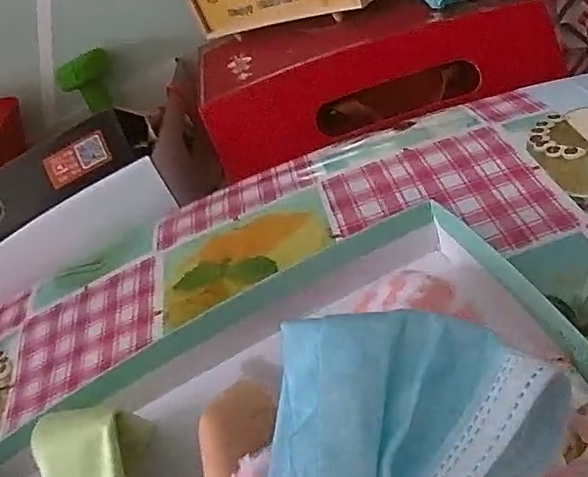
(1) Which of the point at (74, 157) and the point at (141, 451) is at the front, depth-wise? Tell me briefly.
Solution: The point at (141, 451) is in front.
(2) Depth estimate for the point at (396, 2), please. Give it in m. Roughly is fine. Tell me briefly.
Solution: About 0.55m.
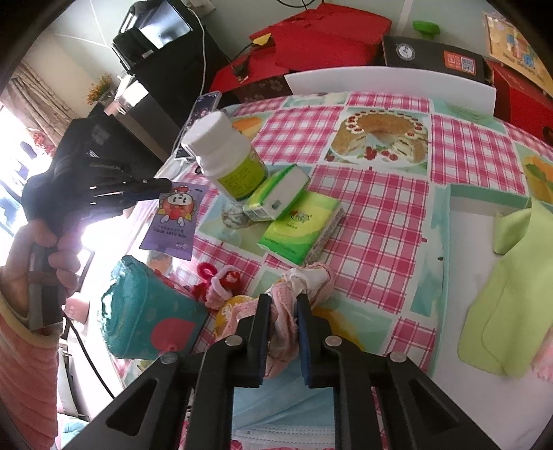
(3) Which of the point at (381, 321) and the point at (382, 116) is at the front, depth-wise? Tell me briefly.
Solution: The point at (381, 321) is in front.
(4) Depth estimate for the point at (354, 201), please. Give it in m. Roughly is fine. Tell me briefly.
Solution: About 0.18m.
